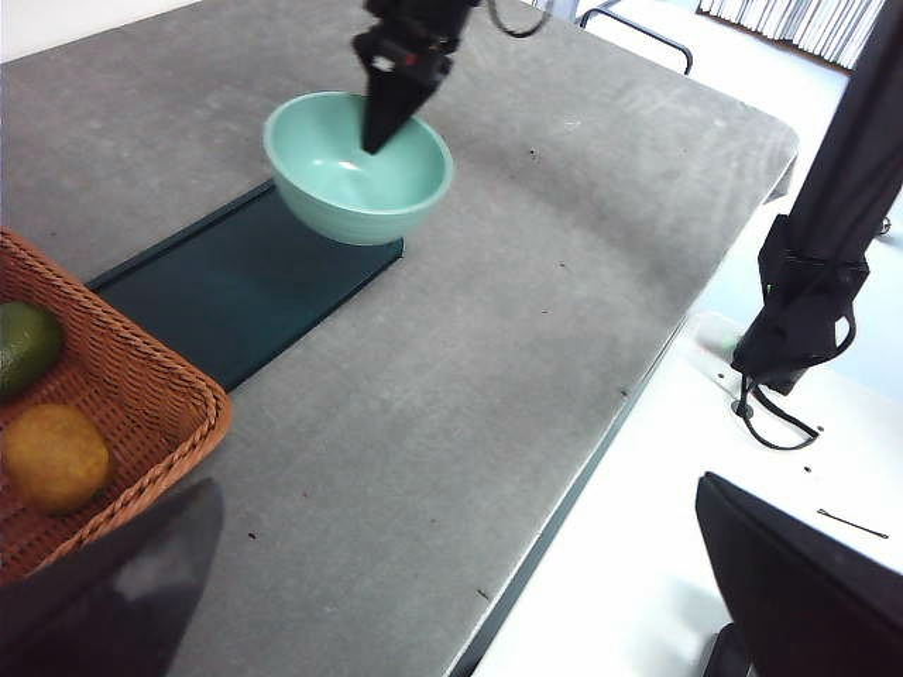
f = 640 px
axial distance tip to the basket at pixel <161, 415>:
29.5 cm.
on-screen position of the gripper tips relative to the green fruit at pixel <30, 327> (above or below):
Below.
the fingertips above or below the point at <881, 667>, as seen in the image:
Above.
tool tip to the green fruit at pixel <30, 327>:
43.5 cm.
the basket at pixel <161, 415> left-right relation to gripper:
Left.
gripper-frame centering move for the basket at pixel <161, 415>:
21.0 cm left, 13.5 cm down.
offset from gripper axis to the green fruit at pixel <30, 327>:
29.6 cm left, 7.5 cm down.
